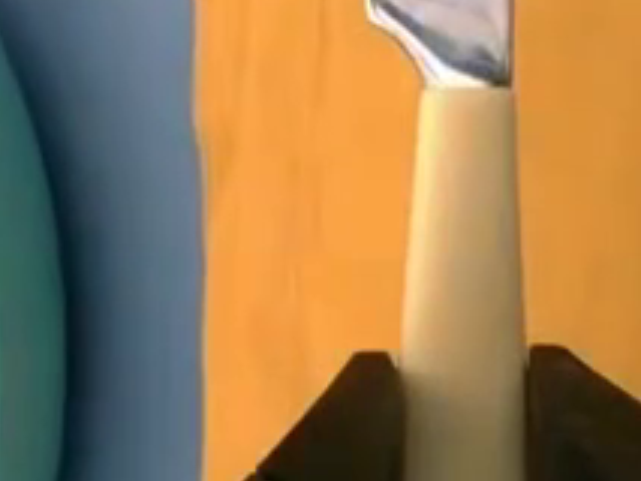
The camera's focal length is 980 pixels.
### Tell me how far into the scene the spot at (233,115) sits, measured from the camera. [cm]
19.2 cm

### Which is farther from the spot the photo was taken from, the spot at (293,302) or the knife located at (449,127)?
the spot at (293,302)

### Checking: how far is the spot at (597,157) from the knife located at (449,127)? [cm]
4.4 cm

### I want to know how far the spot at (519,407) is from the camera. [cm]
9.7 cm

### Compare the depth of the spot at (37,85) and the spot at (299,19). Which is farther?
the spot at (37,85)

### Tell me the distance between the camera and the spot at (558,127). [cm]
13.8 cm

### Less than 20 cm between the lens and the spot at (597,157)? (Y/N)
Y

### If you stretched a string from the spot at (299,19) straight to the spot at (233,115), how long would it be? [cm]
2.6 cm

